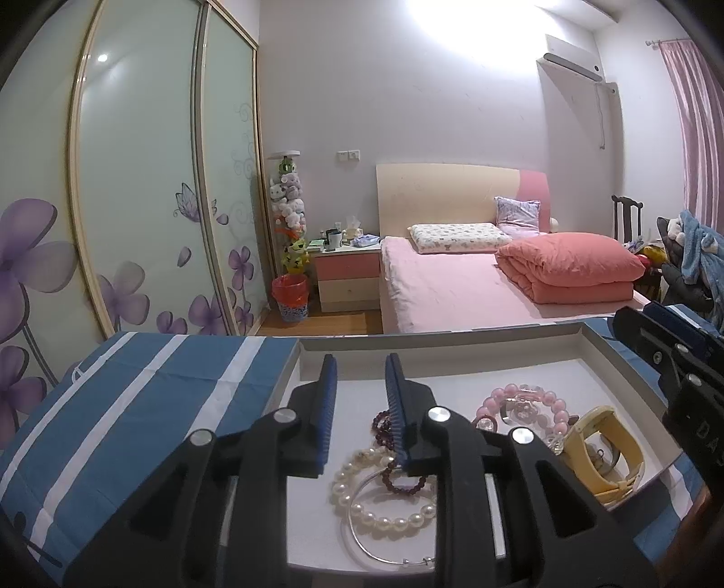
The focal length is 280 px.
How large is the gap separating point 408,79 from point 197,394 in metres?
2.314

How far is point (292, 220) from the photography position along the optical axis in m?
1.875

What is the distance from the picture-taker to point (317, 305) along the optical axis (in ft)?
6.838

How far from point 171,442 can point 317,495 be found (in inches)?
5.53

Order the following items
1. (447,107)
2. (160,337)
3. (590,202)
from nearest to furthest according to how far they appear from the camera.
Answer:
(160,337)
(447,107)
(590,202)

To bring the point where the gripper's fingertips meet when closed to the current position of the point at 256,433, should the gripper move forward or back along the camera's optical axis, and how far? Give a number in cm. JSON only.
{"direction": "back", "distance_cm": 6.5}

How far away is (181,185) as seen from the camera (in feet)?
3.334

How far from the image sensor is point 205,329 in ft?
4.046

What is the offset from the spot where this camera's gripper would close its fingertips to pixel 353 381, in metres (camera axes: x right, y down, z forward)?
(-0.008, 0.047, 0.123)

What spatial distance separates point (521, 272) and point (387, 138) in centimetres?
138.6

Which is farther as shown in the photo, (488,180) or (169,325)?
(488,180)

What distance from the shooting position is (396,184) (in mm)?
1919

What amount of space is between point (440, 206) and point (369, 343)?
192.0cm

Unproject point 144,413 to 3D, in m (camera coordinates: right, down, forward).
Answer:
(-0.223, 0.121, 0.201)

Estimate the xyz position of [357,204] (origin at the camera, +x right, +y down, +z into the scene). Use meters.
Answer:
(-0.034, -0.692, 2.039)

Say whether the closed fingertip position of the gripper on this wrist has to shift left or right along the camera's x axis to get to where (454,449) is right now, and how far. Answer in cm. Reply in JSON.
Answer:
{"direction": "right", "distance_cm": 2.4}

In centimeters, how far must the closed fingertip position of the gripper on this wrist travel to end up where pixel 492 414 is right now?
13.3

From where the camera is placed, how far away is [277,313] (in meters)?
2.053

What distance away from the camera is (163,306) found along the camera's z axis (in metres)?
0.923

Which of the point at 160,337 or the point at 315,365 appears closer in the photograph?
the point at 315,365

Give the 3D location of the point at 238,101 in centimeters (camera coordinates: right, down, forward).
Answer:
(-84.3, -133.1, 142.4)

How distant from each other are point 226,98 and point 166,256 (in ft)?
3.675

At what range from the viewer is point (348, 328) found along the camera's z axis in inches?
70.65

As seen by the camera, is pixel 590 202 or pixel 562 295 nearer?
pixel 562 295

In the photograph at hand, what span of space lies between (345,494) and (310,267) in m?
1.896

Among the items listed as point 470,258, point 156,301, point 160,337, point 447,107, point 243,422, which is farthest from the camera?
point 447,107

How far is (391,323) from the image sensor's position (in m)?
1.222
